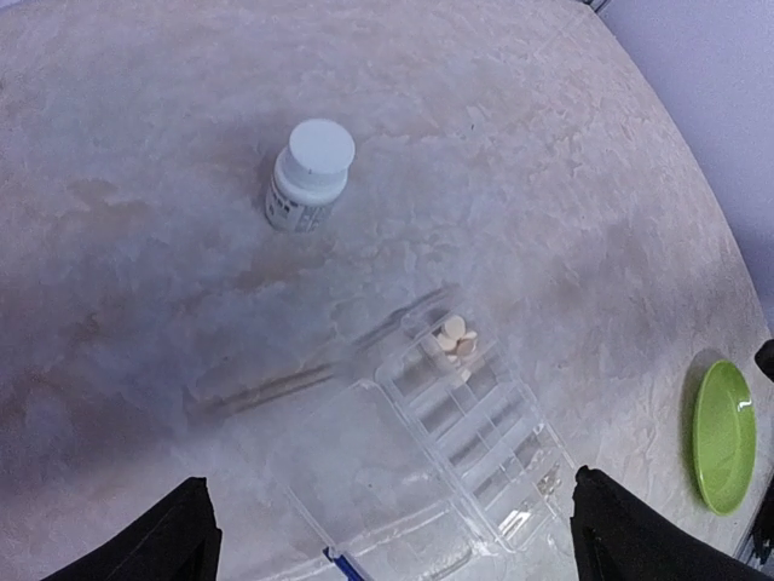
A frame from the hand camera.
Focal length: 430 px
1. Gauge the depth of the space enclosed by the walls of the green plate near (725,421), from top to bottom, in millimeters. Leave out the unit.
11
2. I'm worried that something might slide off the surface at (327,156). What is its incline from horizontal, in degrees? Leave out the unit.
2
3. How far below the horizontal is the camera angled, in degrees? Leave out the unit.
62
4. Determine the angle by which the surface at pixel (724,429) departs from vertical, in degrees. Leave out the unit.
89
